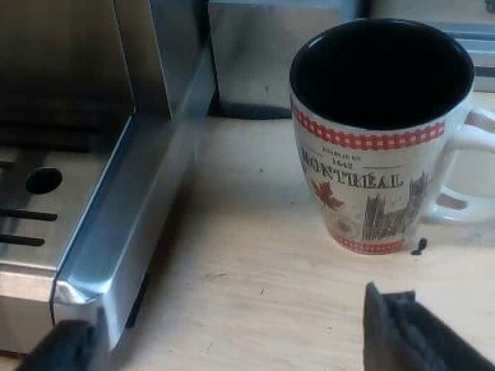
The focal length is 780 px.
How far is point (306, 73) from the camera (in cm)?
37.7
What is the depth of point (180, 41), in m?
0.43
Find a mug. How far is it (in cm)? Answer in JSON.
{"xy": [382, 137], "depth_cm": 33.4}
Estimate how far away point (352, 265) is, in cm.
41.1
